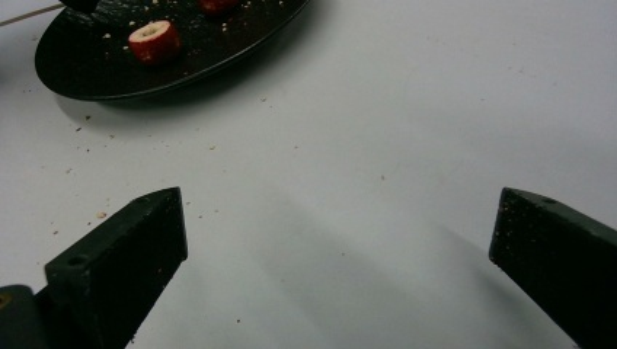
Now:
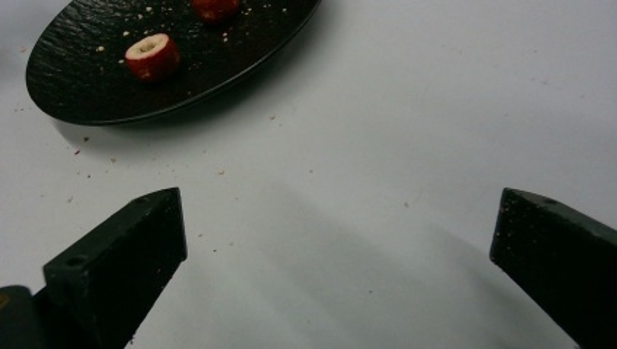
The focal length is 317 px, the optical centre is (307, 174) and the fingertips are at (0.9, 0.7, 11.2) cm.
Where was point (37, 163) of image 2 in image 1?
[39, 138]
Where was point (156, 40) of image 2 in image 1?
[158, 26]
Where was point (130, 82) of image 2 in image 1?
[132, 65]
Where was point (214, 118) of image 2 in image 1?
[209, 100]
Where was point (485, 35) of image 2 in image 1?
[468, 29]
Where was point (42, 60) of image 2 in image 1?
[52, 45]
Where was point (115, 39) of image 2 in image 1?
[121, 28]
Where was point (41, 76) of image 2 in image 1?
[50, 59]
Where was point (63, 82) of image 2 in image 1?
[69, 64]
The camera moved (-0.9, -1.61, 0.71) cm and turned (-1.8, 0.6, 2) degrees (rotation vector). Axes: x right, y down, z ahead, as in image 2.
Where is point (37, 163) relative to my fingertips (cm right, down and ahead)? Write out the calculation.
Match in image 1: (39, 138)
Lens distortion: small
Without the rotation = (39, 138) rotated by (1.8, -0.6, -2) degrees = (31, 137)
Parallax in y = 137 − 163 = -26 px
Pixels from centre = 137 − 174 = -37 px
Depth = (focal length × move down − pixels from centre × move ahead) / parallax = (317 × (-1.61) − (-37) × 0.71) / (-26) = (-510.37 − (-26.27)) / (-26) = -484.1 / (-26) = 18.6 cm
Right of the camera ≈ -16.1 cm
Down from the camera ≈ -0.6 cm
Offset = (right, down, depth) − fingertips = (-16.1, -0.6, 18.6) − (0.9, 0.7, 11.2) = (-17.0, -1.3, 7.4) cm
Between the fingers? no
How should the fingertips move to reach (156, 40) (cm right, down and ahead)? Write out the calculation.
Match in image 1: (158, 26)
Lens distortion: small
Without the rotation = (158, 26) rotated by (1.8, -0.6, -2) degrees = (146, 18)
Parallax in y = 18 − 40 = -22 px
Pixels from centre = 18 − 174 = -156 px
Depth = (focal length × move down − pixels from centre × move ahead) / parallax = (317 × (-1.61) − (-156) × 0.71) / (-22) = (-510.37 − (-110.76)) / (-22) = -399.61 / (-22) = 18.2 cm
Right of the camera = (x − centre x) × depth / focal length = (156 − 307) × 18.2 / 317 = -8.7 cm
Down from the camera = (y − centre y) × depth / focal length = (40 − 174) × 18.2 / 317 = -7.7 cm
Offset = (right, down, depth) − fingertips = (-8.7, -7.7, 18.2) − (0.9, 0.7, 11.2) = (-9.6, -8.4, 7.0) cm
Between the fingers? no
